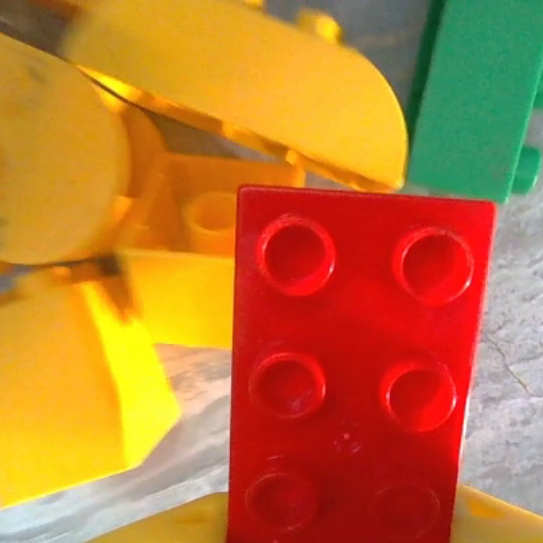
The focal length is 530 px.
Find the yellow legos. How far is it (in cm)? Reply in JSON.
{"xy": [49, 403], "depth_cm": 10.3}
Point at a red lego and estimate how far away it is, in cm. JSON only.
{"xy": [355, 403], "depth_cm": 6.7}
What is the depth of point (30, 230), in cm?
9.7
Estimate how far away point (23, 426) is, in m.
0.10
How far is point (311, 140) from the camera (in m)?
0.09
